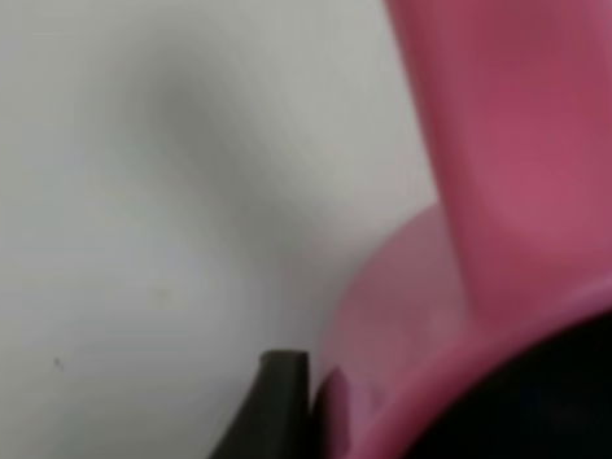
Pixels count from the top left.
- point 370,43–point 384,164 distance (cm): 2.4
- point 140,226–point 1,354 distance (cm): 4.1
- point 34,4–point 256,26 distance (cm): 4.8
- point 370,43 distance from lens (cm): 15.7
